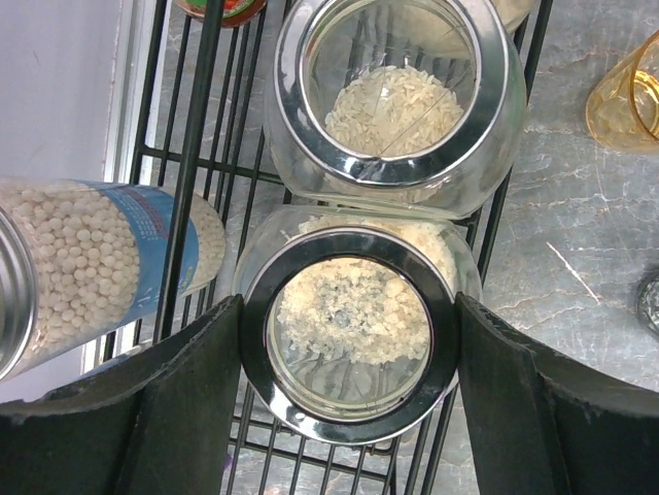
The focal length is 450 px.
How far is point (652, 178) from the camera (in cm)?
35.9
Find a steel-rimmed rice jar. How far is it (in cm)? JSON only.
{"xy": [427, 170], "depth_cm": 12.9}
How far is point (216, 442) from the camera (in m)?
0.11
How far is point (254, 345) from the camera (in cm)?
13.3
